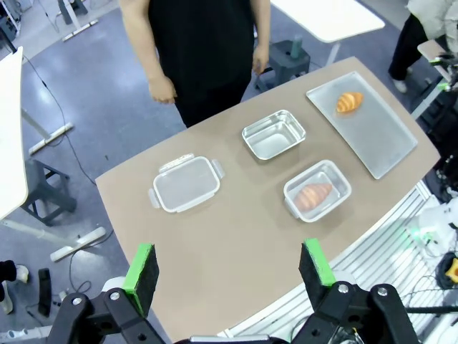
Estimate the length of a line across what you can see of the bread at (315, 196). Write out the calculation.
Physical size ≈ 7.0 cm
Edge pixels: (305, 186), (321, 203)
Size in pixels = √((321 − 305)² + (203 − 186)²) = 23 px
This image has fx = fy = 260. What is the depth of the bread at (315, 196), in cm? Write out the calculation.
Distance = focal length × physical size / size in pixels = 260 × 7.0 / 23 = 79.1 cm
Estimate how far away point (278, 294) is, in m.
0.658
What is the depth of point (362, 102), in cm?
91.2
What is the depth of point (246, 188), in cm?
77.5
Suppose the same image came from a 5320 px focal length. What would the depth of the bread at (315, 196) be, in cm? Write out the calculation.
Distance = focal length × physical size / size in pixels = 5320 × 7.0 / 23 = 1619.1 cm
